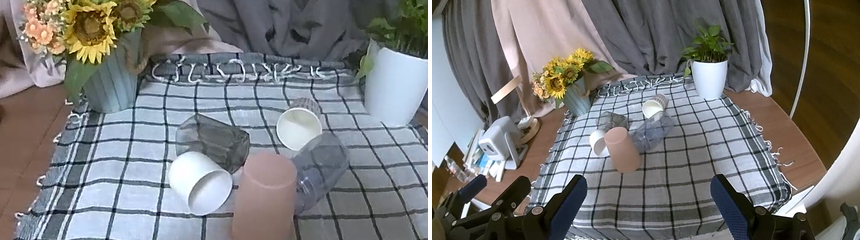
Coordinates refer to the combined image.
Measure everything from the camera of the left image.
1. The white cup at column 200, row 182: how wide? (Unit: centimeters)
6.0 cm
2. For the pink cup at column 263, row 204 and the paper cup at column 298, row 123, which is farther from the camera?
The paper cup
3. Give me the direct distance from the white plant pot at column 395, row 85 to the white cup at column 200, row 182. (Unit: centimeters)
40.7 cm
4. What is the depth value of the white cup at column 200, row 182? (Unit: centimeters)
44.0 cm
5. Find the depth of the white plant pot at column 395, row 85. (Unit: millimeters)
551 mm
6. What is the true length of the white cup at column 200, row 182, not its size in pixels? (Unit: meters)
0.087 m
